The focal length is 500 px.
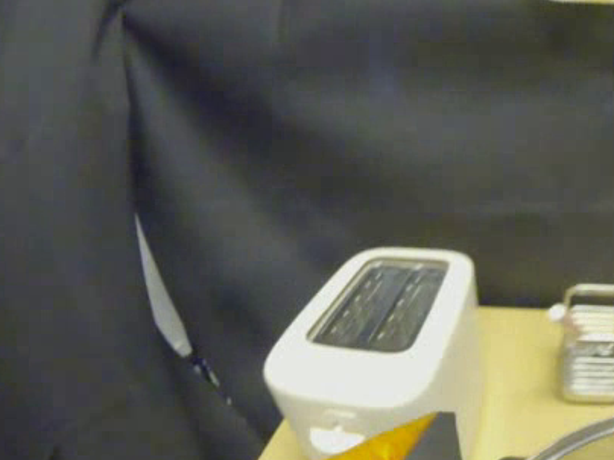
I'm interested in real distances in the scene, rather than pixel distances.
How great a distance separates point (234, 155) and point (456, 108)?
12.84 inches

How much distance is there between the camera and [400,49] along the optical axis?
545 millimetres

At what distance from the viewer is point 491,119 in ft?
1.748

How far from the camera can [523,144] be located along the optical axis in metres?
0.530

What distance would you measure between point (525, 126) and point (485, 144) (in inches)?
2.16

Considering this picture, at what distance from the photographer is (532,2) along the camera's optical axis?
0.456 m

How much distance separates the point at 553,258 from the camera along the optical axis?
0.579m

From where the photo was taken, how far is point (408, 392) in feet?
1.048

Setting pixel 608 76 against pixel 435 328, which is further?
pixel 608 76

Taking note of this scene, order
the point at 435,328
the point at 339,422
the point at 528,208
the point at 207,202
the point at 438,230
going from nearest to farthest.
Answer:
the point at 339,422 → the point at 435,328 → the point at 528,208 → the point at 438,230 → the point at 207,202

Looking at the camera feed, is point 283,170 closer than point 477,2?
No

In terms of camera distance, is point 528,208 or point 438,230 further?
point 438,230

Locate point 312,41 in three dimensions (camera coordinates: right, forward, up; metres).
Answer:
(-0.013, 0.587, 0.263)

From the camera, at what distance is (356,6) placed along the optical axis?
21.50 inches

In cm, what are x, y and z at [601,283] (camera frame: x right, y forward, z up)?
(39.1, 56.5, -8.8)

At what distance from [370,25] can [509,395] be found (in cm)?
52.4

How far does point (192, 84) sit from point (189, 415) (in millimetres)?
565

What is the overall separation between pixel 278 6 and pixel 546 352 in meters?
0.612

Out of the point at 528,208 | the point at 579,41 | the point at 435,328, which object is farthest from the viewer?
the point at 528,208

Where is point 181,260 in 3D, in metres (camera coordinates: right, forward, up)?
(-0.227, 0.836, -0.058)

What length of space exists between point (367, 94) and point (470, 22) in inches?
6.34

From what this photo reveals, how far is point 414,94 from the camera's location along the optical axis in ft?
1.837

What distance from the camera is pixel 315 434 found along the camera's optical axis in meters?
0.342
